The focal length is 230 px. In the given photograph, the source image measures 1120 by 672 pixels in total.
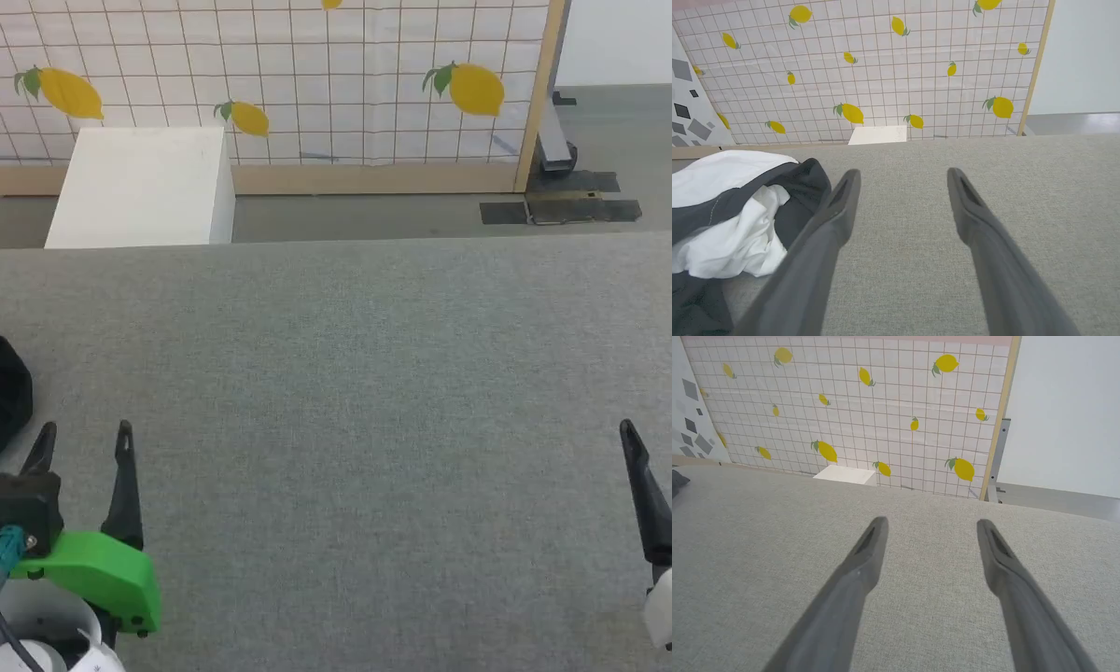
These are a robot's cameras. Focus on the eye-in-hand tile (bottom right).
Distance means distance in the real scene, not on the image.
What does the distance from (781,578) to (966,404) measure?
74.5 centimetres

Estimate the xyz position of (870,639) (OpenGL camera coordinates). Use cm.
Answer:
(-2.3, -12.4, -21.2)

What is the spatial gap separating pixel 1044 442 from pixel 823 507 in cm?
95.0

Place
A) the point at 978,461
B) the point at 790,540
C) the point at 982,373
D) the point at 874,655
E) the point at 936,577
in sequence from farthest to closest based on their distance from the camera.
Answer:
the point at 978,461 → the point at 982,373 → the point at 790,540 → the point at 936,577 → the point at 874,655

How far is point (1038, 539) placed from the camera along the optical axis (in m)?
0.33

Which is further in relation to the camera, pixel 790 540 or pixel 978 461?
pixel 978 461

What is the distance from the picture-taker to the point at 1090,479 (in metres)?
0.92

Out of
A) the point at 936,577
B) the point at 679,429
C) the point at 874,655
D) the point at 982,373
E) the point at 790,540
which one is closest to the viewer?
the point at 874,655

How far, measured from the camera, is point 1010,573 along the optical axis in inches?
2.91

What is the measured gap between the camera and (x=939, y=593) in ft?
0.82

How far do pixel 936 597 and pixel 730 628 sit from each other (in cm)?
20.1

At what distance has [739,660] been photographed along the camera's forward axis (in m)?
0.20

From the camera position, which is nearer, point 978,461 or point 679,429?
point 978,461

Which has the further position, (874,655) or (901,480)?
(901,480)

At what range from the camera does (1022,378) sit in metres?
0.82

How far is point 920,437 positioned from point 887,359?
0.918ft

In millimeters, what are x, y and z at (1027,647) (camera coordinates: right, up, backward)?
(34, -37, -55)

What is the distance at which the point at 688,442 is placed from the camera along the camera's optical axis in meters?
1.29

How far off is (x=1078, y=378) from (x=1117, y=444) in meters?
0.33

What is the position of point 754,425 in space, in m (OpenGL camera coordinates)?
(-0.636, 0.355, -1.105)

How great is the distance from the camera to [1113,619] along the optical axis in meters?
0.22

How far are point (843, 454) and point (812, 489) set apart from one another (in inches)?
24.27

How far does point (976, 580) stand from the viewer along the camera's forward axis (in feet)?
0.86
